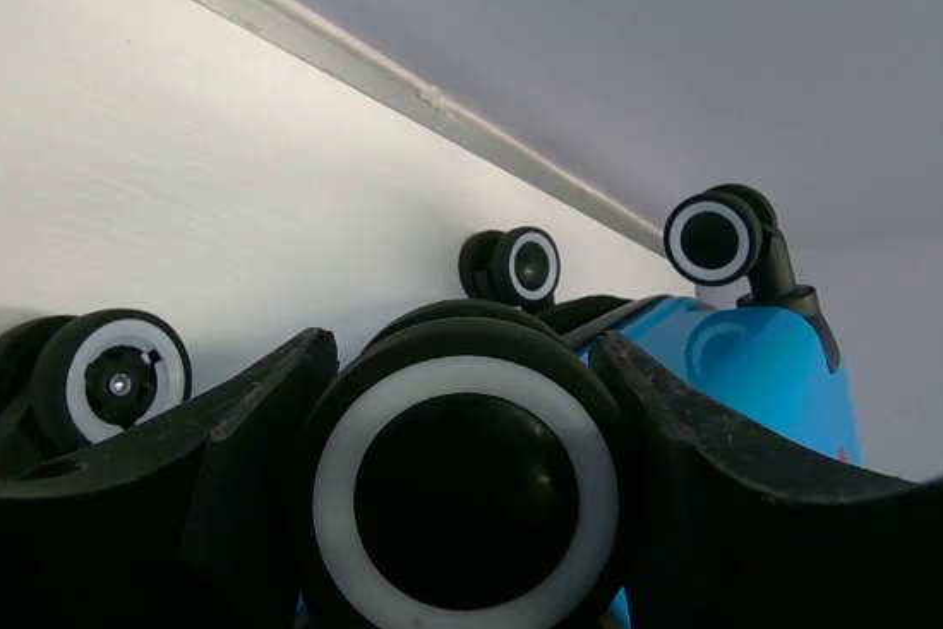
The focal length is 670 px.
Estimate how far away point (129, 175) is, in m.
0.283
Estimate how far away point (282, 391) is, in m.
0.112
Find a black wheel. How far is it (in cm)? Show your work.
Pixel: (112, 371)
Endpoints: (32, 406), (178, 338)
Span in pixels = sqrt((178 - 32)^2 + (406 - 338)^2) = 161 px
Actual span ≈ 5.3 cm
Depth = focal length * actual span / span in pixels = 670 * 5.3 / 161 = 22.1 cm
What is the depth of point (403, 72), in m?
0.451
